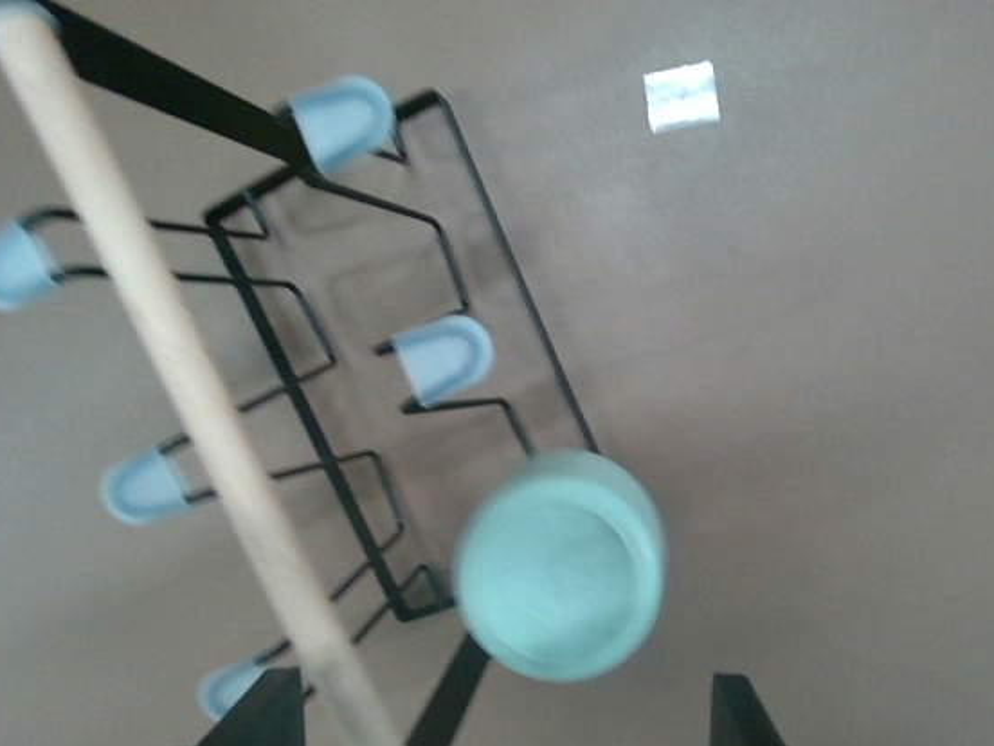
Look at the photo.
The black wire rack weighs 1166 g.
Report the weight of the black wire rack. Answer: The black wire rack weighs 1166 g.
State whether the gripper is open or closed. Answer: The gripper is open.
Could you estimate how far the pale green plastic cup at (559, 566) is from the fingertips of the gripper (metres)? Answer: 0.046 m
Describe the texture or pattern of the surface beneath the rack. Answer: It looks plain and mostly smooth, with no bold pattern.
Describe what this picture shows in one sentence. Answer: A black wire rack with light blue-capped prongs and a wooden rod across it stands on a plain greyish-brown surface, with a pale green cup at its lower right and two dark gripper fingers at the bottom edge.
